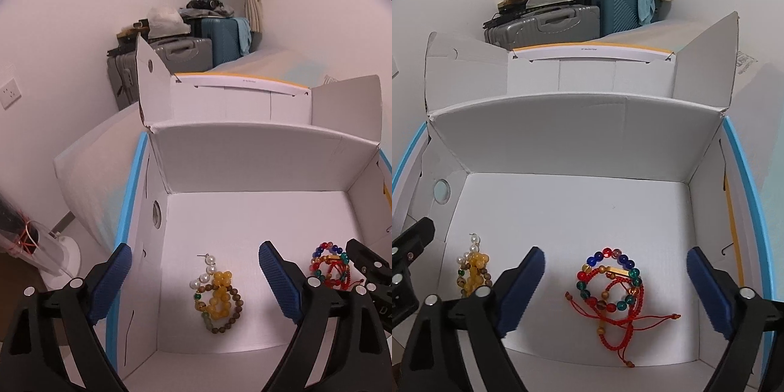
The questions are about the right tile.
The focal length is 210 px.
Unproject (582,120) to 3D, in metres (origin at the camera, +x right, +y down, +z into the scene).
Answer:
(-0.007, -0.072, 0.186)

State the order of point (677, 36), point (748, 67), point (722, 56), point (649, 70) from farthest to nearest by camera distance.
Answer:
point (677, 36) > point (748, 67) > point (649, 70) > point (722, 56)

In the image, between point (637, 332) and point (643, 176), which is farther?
point (643, 176)

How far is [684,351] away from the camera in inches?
5.88

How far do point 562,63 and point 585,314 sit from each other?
413 mm

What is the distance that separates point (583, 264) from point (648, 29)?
0.95 metres

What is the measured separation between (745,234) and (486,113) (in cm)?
25.8

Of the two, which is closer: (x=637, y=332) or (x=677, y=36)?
(x=637, y=332)

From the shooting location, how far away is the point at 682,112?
158 millimetres

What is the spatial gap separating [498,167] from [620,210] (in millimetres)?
176

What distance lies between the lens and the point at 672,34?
63.0cm

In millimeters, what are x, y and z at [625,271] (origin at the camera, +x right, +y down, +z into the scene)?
(37, 76, 196)

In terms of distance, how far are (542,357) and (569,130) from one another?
238 millimetres

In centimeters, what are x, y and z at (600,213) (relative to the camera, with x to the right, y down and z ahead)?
(1.4, 2.0, 23.7)

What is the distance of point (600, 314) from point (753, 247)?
0.492ft

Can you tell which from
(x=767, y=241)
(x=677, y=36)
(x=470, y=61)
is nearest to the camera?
(x=767, y=241)

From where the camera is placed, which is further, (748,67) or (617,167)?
(748,67)

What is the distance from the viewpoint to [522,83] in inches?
14.47

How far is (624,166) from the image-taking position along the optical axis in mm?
238

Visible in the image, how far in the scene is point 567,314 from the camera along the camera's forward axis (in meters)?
0.18

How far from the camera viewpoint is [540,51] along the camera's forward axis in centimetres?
33.3

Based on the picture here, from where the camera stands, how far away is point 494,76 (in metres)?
0.32

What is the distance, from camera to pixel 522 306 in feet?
0.27
